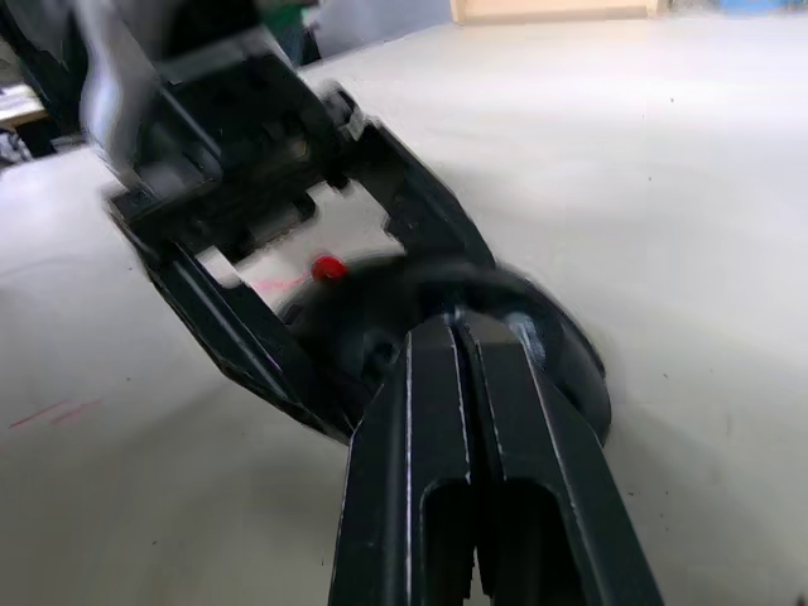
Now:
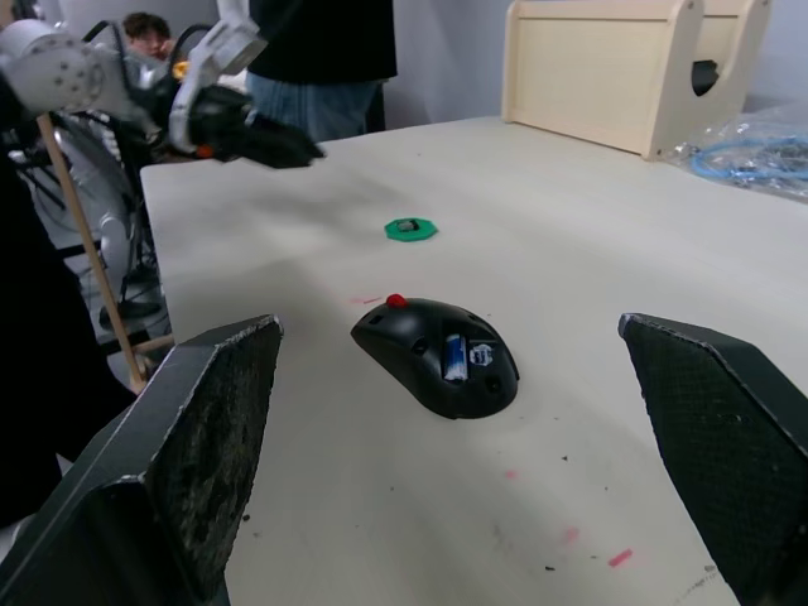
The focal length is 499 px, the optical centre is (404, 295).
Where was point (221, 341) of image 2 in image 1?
on the gripper
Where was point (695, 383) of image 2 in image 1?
on the gripper
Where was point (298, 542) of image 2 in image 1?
out of view
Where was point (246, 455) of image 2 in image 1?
on the gripper
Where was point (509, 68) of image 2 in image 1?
out of view
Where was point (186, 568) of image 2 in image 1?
on the gripper
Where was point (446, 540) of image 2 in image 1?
out of view
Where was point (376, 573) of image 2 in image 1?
out of view
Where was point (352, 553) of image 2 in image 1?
out of view
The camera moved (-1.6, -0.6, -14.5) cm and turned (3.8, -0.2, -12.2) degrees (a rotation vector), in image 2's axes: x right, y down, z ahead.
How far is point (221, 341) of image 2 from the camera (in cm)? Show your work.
In image 1: it moves with the camera, so can't triangulate
Depth by eye ~ 7.7 cm
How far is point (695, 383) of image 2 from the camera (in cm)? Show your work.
In image 1: it moves with the camera, so can't triangulate
Depth by eye ~ 7.8 cm
